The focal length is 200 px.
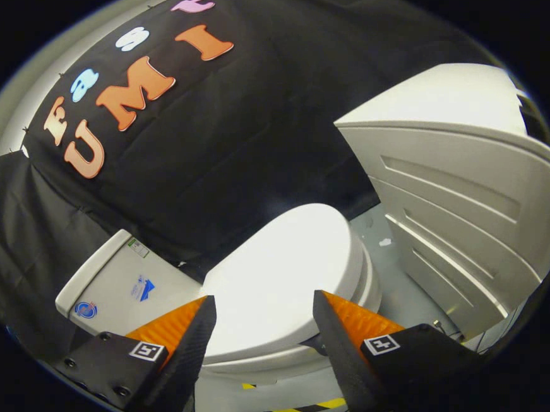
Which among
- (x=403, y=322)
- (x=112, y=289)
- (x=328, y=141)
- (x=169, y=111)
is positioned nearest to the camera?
(x=112, y=289)

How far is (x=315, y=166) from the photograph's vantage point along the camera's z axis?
3.863 ft

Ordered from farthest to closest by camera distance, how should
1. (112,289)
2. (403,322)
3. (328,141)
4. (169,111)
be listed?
(328,141), (169,111), (403,322), (112,289)

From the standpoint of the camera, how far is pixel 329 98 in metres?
0.96

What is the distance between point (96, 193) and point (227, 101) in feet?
3.80

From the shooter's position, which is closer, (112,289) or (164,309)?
(112,289)

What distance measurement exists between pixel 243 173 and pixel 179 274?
0.74 meters

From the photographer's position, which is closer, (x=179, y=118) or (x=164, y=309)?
(x=164, y=309)

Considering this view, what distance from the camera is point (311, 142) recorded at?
109.4 cm

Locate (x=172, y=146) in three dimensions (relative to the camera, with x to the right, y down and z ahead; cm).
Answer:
(-56.6, -38.9, 98.2)

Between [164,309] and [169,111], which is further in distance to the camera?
[169,111]

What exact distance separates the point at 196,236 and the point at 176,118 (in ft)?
2.94

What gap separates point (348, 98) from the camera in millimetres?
962

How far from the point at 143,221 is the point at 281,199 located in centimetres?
98.2

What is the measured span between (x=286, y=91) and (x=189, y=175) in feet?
2.52

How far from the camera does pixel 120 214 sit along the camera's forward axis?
3.813 feet

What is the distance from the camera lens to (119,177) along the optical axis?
1.01 metres

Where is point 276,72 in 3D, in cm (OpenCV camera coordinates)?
(2.1, -81.1, 85.1)

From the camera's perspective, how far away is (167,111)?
2.854 ft

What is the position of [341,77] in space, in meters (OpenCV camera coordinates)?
(0.396, -0.840, 0.885)

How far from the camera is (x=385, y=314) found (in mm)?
493

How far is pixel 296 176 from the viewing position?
1200 millimetres

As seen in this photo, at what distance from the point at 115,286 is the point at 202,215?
2.989ft
